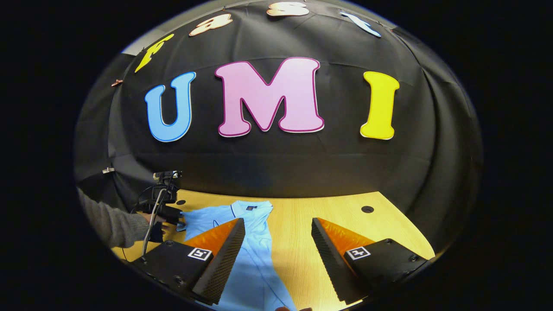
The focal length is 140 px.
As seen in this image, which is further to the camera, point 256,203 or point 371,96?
point 256,203

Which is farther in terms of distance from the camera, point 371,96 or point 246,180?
point 246,180

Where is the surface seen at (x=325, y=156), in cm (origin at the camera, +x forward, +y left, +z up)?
(49.7, -18.2, 1.1)

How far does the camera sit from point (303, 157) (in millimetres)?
505

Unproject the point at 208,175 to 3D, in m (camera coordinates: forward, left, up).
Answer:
(0.575, 0.316, -0.086)

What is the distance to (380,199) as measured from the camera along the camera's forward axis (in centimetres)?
47.2

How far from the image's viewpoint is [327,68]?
1.190 feet

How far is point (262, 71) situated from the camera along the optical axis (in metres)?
0.39

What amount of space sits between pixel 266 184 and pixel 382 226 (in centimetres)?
50.0

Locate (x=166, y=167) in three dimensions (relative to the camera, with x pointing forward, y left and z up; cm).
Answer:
(55.2, 57.4, -5.1)

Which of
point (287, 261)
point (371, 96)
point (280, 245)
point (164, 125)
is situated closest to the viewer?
point (287, 261)

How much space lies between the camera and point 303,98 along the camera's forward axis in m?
0.42

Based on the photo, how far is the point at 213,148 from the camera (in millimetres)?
512

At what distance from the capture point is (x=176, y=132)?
0.47 m

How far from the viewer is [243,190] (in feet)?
1.99

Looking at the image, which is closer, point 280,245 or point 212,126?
point 280,245

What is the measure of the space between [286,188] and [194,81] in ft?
2.12

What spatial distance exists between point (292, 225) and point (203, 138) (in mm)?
497

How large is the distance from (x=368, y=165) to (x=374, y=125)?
191 mm

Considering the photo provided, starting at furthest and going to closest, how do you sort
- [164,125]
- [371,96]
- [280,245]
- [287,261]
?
[164,125]
[371,96]
[280,245]
[287,261]

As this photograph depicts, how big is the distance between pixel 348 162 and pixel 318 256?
0.40 meters

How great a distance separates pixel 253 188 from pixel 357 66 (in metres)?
0.72

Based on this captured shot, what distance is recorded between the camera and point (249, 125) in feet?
1.52
